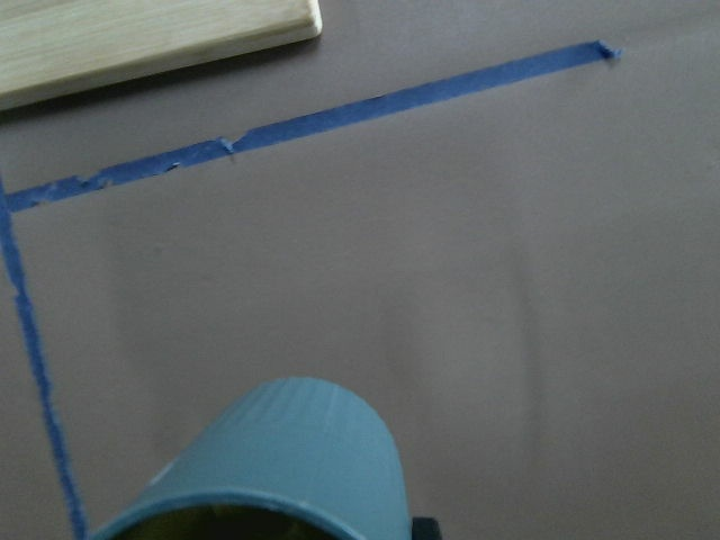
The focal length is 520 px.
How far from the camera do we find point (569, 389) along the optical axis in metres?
0.249

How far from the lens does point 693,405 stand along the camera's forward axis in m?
0.244

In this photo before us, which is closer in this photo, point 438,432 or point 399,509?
point 399,509

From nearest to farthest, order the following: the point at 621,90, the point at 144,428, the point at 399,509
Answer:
the point at 399,509 → the point at 621,90 → the point at 144,428

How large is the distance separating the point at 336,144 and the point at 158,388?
0.154 meters

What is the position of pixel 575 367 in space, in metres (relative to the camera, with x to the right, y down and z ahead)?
(0.102, 0.047, 0.248)

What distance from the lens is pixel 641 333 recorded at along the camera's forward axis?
0.245 m

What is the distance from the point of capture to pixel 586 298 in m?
0.246

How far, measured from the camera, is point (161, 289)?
26.6 cm

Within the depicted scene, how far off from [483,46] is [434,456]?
19.9 centimetres

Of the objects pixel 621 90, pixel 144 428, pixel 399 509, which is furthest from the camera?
pixel 144 428

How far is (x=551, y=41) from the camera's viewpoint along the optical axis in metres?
0.243

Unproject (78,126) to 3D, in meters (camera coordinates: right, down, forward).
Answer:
(-0.145, -0.073, 0.266)

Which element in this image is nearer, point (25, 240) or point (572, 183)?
point (572, 183)

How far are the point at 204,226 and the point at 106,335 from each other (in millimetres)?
77

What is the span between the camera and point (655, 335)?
24.4cm

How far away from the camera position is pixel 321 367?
0.852 ft

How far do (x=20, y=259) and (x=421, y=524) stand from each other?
0.241 meters

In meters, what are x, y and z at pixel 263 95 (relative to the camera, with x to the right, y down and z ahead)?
(-0.048, -0.085, 0.257)

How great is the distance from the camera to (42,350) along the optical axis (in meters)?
0.273

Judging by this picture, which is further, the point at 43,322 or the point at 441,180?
the point at 43,322

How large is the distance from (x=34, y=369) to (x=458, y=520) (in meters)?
0.232

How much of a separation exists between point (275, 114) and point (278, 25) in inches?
1.57
